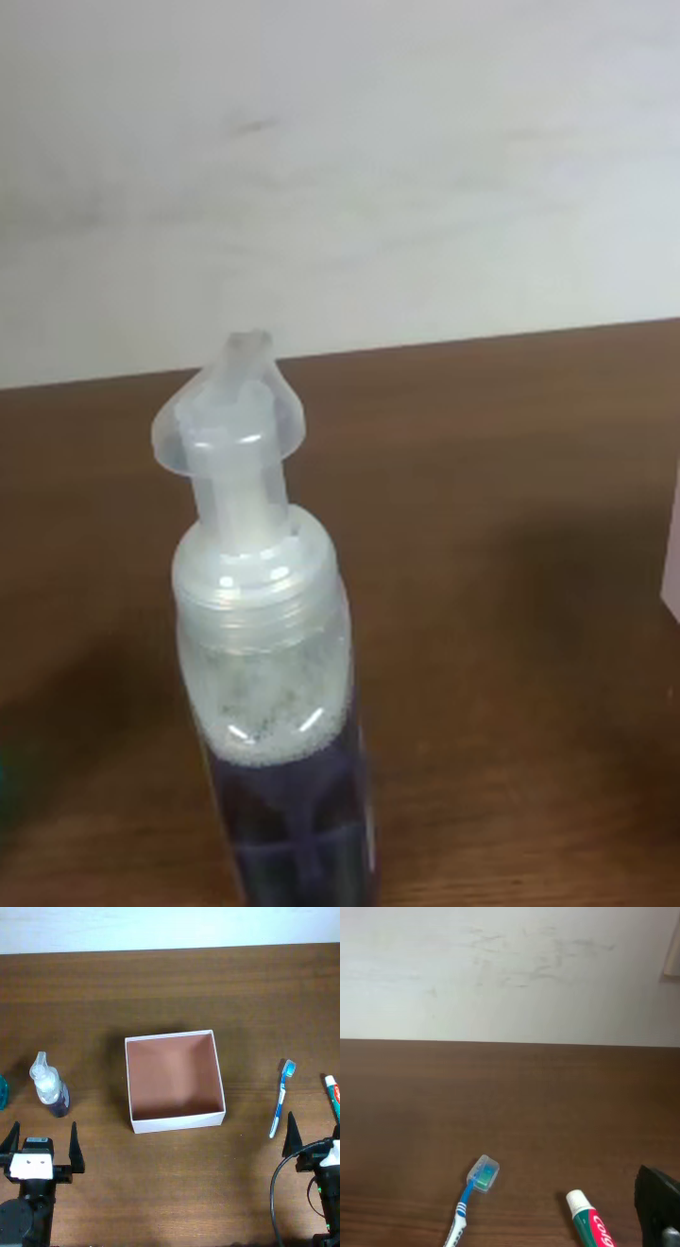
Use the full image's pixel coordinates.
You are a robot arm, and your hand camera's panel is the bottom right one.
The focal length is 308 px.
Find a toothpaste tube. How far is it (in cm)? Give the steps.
Pixel: (591, 1223)
Edge pixels: (575, 1228), (598, 1216)
Span in pixels = √((598 − 575)² + (1228 − 1216)²) = 26 px
Physical span ≈ 2.2 cm
Depth = focal length × physical span / span in pixels = 308 × 2.2 / 26 = 26.1 cm
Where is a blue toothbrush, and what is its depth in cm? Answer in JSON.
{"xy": [461, 1209], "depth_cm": 27.3}
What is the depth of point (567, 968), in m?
0.56
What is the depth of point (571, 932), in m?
0.52
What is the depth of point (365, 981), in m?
0.58
